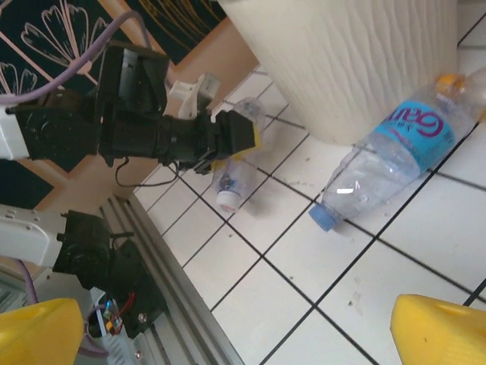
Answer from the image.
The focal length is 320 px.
On the horizontal axis of the image, the blue cap located at (319, 213) is positioned relative to the gripper on the right.
As seen in the photo, from the blue-capped bottle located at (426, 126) the gripper is off to the left.
Sliding the blue-capped bottle over to the blue cap located at (319, 213) would move it in the image in this vertical direction: down.
